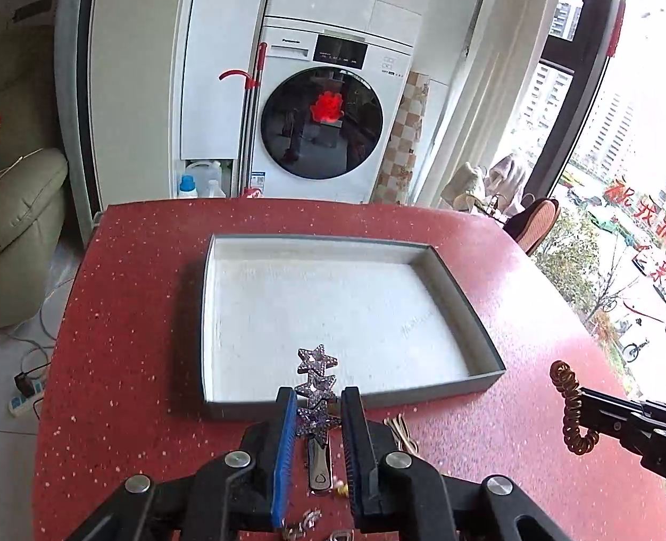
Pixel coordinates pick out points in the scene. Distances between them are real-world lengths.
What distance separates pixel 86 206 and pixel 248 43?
2.611ft

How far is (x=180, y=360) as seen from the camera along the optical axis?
270 millimetres

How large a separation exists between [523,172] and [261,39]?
99.1cm

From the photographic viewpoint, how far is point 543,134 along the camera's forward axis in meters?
1.129

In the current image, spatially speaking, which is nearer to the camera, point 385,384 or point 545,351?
point 385,384

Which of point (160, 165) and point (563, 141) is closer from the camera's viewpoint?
point (160, 165)

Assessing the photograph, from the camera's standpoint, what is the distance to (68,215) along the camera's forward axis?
3.177 ft

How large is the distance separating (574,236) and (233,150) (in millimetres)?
4730

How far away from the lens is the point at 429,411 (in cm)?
28.5

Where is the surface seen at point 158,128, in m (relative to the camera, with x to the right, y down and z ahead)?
(-0.499, -0.434, 0.804)

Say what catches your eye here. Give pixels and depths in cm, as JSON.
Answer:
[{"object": "grey tray", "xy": [465, 321], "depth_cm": 36.8}, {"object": "silver star hair clip", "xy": [315, 383], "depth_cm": 13.1}]

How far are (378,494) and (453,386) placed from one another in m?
0.249

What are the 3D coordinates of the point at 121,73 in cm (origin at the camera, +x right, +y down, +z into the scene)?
(-56.7, -57.4, 65.1)

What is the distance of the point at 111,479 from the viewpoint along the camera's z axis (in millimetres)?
171

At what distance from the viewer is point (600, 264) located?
355.8cm

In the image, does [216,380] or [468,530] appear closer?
[468,530]

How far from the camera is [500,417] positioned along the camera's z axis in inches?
11.53

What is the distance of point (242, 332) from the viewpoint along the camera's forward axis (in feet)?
1.006
